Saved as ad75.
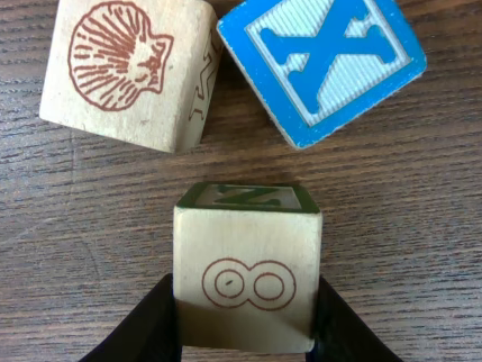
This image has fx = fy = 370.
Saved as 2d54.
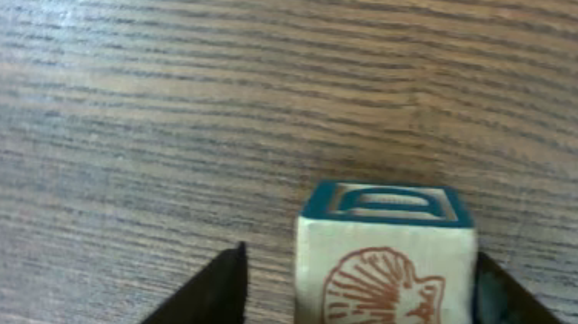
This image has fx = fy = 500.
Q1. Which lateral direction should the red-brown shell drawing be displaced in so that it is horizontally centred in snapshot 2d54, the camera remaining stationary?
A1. Left

